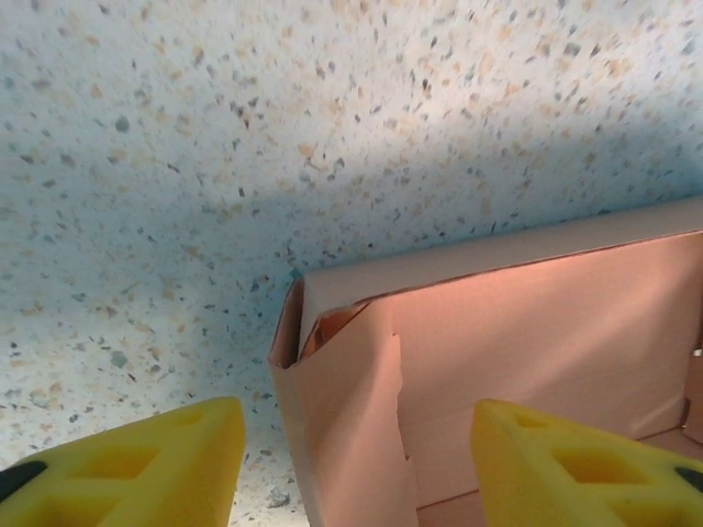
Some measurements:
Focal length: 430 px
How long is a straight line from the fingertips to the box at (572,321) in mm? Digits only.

94

